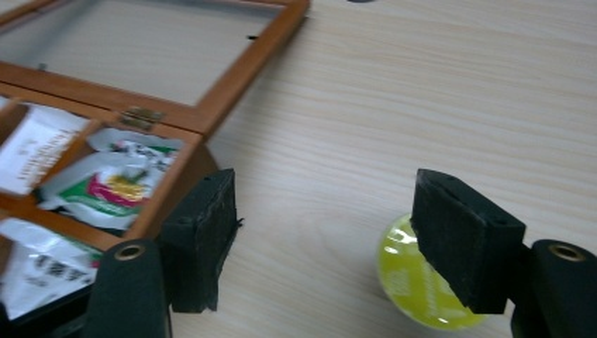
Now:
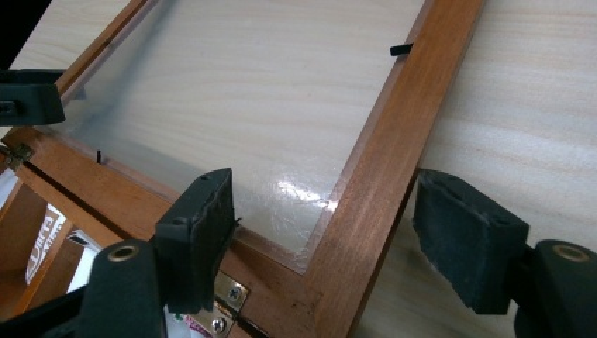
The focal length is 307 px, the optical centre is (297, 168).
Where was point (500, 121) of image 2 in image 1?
[299, 83]
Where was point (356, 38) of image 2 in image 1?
[234, 42]
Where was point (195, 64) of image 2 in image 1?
[115, 42]
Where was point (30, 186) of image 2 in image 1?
out of view
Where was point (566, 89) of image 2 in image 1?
[326, 73]
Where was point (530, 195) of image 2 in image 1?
[307, 111]
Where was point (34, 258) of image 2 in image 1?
out of view
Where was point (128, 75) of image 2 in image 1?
[44, 42]
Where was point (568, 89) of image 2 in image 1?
[326, 73]
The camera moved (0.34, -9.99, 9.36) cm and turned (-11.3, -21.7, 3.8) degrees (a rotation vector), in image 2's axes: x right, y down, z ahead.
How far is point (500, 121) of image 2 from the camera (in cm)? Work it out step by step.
Match in image 1: (299, 83)
Lens distortion: small
With the camera's turn undone = (299, 83) rotated by (11.3, 21.7, -3.8) degrees = (418, -2)
Disparity in y = -2 - 121 = -123 px
Pixels from centre = -2 - 168 = -170 px
Depth = (focal length * move down - pixels from centre * move ahead) / disparity = (307 * (-9.99) - (-170) * 9.36) / (-123) = (-3066.93 - (-1591.2)) / (-123) = -1475.73 / (-123) = 12.0 cm
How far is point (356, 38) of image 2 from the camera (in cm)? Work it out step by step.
Match in image 1: (234, 42)
Lens distortion: small
With the camera's turn undone = (234, 42) rotated by (11.3, 21.7, -3.8) degrees = (340, -33)
Disparity in y = -33 - 38 = -71 px
Pixels from centre = -33 - 168 = -201 px
Depth = (focal length * move down - pixels from centre * move ahead) / disparity = (307 * (-9.99) - (-201) * 9.36) / (-71) = (-3066.93 - (-1881.36)) / (-71) = -1185.57 / (-71) = 16.7 cm
